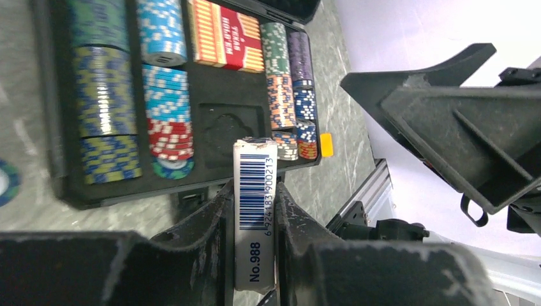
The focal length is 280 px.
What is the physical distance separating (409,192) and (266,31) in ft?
1.961

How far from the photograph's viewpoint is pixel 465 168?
0.146 meters

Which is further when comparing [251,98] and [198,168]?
[251,98]

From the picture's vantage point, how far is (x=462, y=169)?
0.478ft

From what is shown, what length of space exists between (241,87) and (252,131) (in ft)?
0.188

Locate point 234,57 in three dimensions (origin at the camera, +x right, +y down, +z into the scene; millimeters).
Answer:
(-39, -107, 304)

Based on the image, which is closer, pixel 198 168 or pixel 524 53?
pixel 198 168

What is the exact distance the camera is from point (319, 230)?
79 millimetres

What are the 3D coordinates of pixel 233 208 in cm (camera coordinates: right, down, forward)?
(-1.3, 2.0, 10.1)

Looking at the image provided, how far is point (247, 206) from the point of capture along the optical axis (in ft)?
0.343

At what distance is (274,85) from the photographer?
13.72 inches

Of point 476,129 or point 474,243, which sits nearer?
point 476,129

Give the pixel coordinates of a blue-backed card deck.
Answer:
(255, 210)

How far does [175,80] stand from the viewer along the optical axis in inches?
9.60

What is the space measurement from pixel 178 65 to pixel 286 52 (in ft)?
0.488

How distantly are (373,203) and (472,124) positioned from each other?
57.2 cm

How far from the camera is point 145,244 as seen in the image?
0.115ft

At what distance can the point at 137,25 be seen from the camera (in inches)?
9.36
